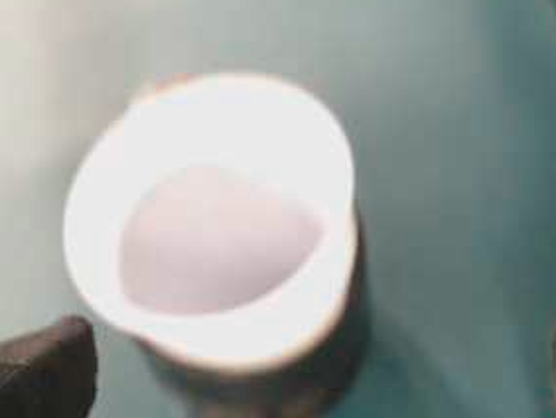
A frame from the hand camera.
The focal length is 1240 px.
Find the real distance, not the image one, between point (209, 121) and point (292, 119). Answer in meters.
0.025 m.
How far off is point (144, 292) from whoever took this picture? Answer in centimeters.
34.1 cm.
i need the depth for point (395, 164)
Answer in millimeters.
427 mm.
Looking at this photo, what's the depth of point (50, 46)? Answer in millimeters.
469 mm.
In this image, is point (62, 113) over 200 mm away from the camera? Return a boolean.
True
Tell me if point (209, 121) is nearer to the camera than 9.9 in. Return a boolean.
False
